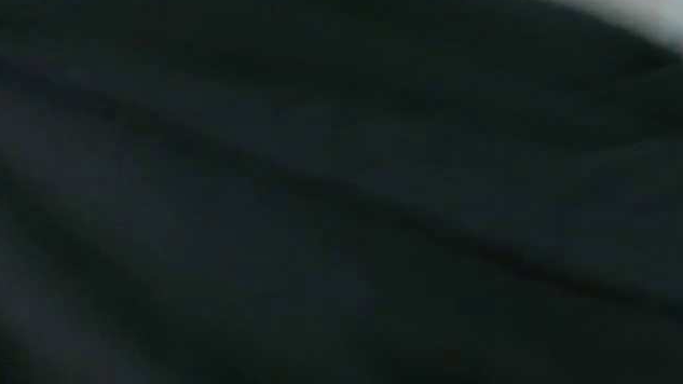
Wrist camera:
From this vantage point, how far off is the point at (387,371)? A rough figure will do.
Around 9in.
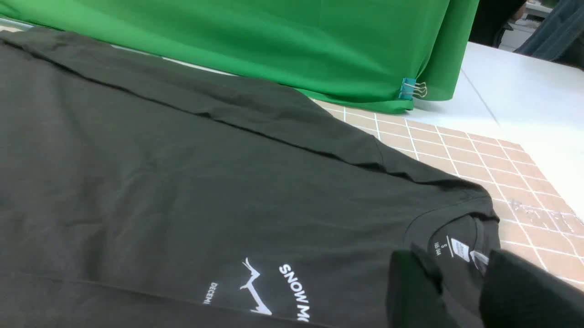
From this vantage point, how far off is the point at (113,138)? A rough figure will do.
Around 17in.
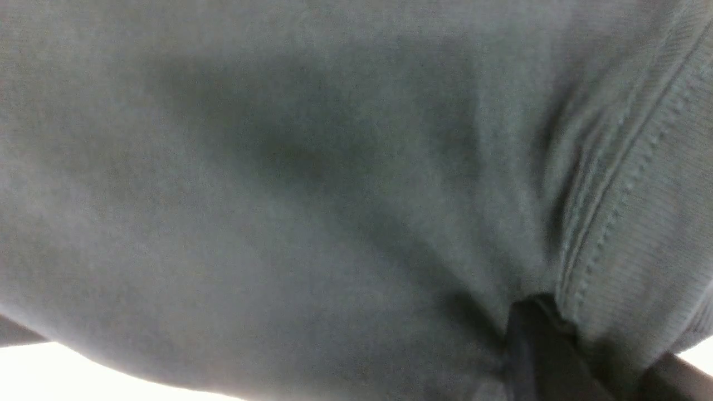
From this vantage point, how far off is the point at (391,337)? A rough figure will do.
Around 6in.
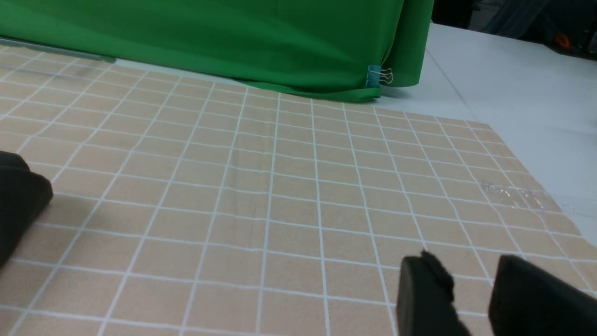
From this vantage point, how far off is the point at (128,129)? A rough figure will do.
Around 18in.
